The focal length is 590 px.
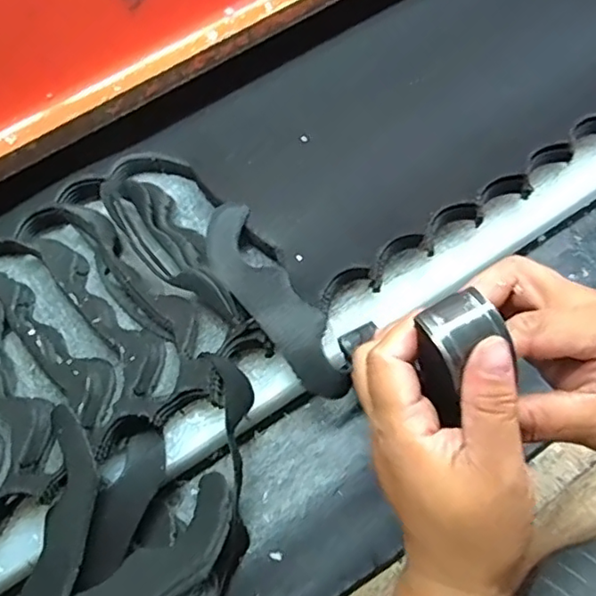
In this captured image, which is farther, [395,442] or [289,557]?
[289,557]

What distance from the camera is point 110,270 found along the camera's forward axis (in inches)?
20.05

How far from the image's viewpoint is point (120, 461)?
444 millimetres

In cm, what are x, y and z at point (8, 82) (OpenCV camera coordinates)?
(-22.9, -17.0, 45.5)

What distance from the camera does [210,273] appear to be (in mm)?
474

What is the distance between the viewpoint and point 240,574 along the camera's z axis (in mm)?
429

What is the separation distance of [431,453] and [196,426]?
0.240 metres

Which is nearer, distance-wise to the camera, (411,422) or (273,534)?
(411,422)

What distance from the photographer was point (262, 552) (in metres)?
0.437

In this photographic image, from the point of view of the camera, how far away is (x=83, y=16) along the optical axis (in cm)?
45.6

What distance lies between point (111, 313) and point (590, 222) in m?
0.445

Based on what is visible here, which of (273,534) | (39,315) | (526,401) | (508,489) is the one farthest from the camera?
(39,315)

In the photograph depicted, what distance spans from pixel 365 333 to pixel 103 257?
238 mm

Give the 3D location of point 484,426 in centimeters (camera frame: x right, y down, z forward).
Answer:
(7.8, 5.4, 25.1)

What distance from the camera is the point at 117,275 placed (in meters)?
0.506

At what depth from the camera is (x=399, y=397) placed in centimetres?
26.8

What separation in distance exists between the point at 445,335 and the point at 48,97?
39.7cm

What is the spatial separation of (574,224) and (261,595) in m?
0.424

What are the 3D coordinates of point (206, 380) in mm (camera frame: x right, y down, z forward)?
(-70, 63, 440)

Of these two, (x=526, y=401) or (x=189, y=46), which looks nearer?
(x=526, y=401)

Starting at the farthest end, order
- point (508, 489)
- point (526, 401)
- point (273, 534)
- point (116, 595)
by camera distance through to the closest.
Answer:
point (273, 534)
point (116, 595)
point (526, 401)
point (508, 489)

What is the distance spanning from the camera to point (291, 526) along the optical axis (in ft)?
1.463

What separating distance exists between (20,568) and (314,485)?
0.223 m
